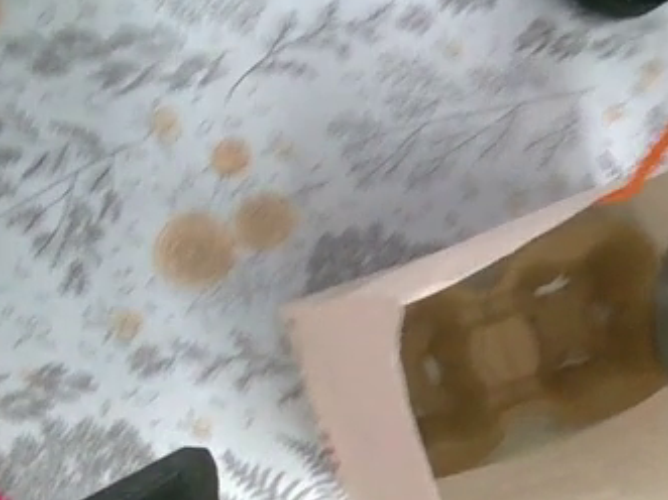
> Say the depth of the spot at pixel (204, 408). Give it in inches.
Maybe 19.0 in.
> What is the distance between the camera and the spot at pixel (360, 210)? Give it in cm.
Depth: 50.5 cm.
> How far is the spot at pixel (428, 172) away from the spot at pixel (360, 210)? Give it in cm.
About 4.7 cm.
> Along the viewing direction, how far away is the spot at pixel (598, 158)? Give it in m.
Depth: 0.531 m.
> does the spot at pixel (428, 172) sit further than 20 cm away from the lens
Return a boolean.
True
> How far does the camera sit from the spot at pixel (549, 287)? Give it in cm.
Its depth is about 47.8 cm.
